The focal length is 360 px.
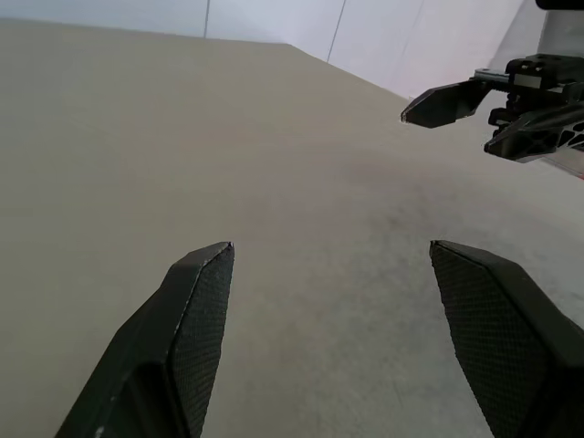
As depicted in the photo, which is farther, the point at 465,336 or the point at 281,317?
the point at 281,317

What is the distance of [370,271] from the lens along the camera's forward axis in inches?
8.75

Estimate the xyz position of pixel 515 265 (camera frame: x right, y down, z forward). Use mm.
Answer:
(49, 10, 78)

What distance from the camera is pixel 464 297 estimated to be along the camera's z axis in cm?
8.5

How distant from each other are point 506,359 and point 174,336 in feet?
0.206

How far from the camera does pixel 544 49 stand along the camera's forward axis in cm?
23.7

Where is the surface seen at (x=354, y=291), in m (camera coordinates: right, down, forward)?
(0.036, 0.040, 0.205)

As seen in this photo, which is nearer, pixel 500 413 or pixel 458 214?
pixel 500 413

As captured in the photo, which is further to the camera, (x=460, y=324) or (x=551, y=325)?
(x=460, y=324)

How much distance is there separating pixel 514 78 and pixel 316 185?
0.496 ft

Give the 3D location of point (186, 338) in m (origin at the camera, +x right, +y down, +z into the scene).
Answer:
(-0.019, 0.022, 0.065)

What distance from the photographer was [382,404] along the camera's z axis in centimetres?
15.4

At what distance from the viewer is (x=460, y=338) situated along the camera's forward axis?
3.43 inches

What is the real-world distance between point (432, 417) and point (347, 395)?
0.128 feet

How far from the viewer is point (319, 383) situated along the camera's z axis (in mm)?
155

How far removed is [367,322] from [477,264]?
0.119 metres

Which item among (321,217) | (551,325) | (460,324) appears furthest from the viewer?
(321,217)

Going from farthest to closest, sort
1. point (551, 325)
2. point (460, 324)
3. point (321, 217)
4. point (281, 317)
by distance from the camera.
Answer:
point (321, 217) > point (281, 317) > point (460, 324) > point (551, 325)

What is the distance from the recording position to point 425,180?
0.350 metres

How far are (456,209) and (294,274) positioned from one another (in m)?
0.188

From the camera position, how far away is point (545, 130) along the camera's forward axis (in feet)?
0.620

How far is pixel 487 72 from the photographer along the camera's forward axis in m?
0.247
